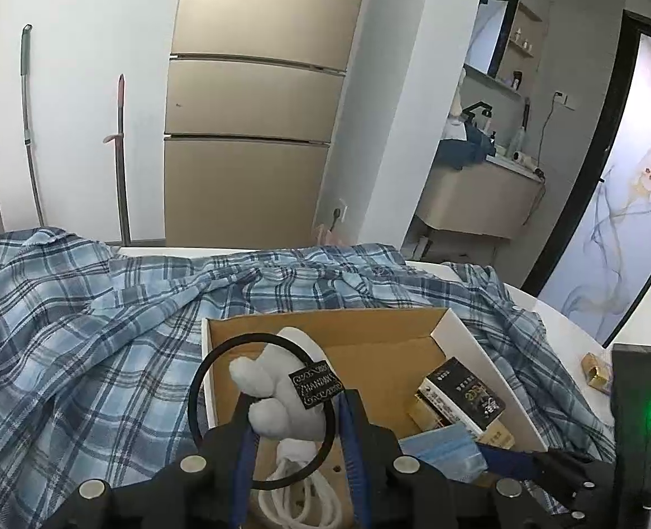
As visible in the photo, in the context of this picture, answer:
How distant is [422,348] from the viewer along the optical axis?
13.04 inches

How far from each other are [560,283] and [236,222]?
182.6cm

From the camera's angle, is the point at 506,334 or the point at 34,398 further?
the point at 506,334

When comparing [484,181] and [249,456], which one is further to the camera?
[484,181]

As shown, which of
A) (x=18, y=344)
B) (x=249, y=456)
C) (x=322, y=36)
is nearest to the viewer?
(x=249, y=456)

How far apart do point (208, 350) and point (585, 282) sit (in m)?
2.061

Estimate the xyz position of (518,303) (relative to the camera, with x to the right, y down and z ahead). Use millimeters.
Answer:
(309, 51, 483)

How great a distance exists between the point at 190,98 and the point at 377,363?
90.4 cm

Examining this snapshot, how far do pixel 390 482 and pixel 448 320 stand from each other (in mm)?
283

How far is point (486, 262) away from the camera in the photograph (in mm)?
2230

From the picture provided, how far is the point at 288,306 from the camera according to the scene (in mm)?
345

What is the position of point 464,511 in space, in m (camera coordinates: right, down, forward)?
(0.033, 0.054, 0.058)

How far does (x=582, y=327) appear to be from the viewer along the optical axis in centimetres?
155.3

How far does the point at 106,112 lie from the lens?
113.6 centimetres

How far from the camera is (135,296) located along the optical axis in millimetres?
290

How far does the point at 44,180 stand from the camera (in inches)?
45.46

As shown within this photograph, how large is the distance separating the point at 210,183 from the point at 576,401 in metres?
1.054

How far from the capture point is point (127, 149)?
126.5 centimetres

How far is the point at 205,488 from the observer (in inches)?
2.56

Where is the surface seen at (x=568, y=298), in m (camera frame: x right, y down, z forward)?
(1.447, 0.146, 1.664)

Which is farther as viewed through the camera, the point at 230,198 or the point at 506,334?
the point at 230,198

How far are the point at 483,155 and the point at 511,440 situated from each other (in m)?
1.372

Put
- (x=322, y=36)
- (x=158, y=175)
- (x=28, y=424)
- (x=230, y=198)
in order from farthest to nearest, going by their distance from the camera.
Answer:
(x=158, y=175)
(x=230, y=198)
(x=322, y=36)
(x=28, y=424)
